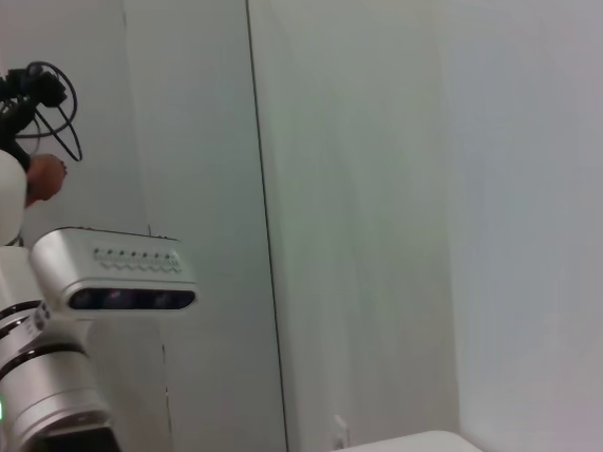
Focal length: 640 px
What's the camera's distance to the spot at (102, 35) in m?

2.04 metres.

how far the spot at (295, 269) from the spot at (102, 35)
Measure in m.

0.95 metres.

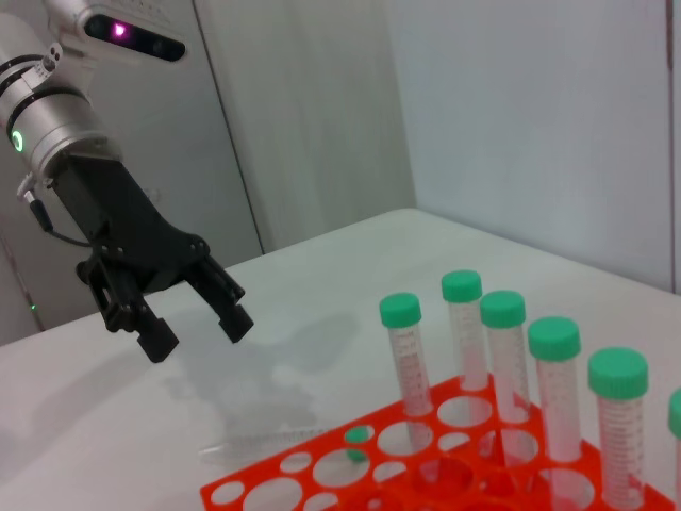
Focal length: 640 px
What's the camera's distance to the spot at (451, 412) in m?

0.37 metres.

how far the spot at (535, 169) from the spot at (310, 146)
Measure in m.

1.01 metres.

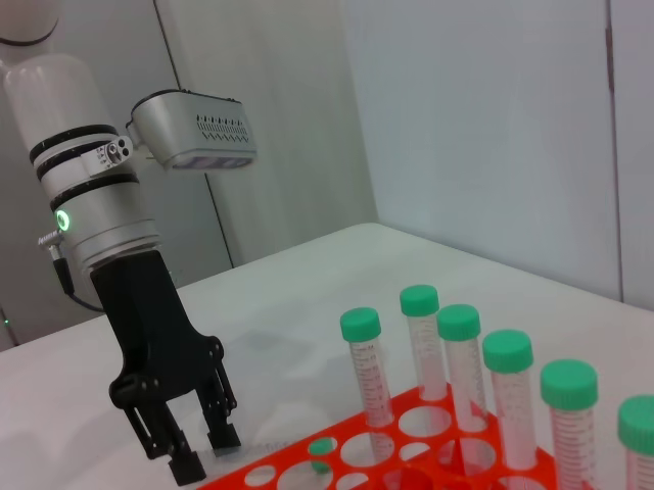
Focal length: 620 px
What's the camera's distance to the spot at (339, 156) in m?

1.28 metres.

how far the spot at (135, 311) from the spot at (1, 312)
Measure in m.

1.94 metres.

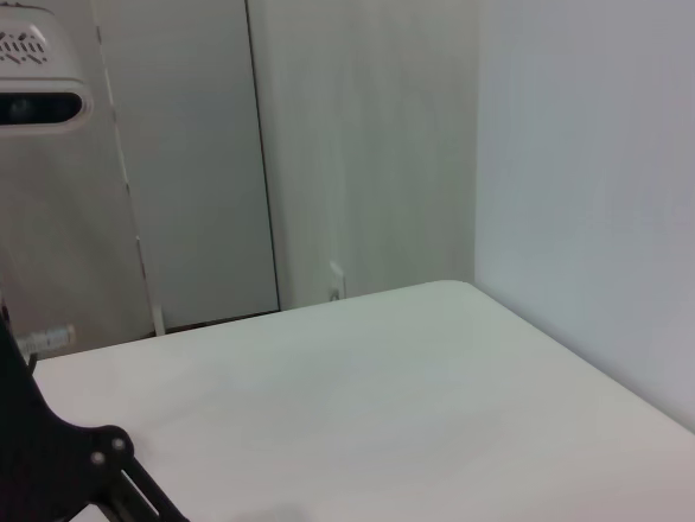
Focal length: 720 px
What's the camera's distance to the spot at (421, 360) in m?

0.63 metres.

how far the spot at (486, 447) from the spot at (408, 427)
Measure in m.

0.06 metres.

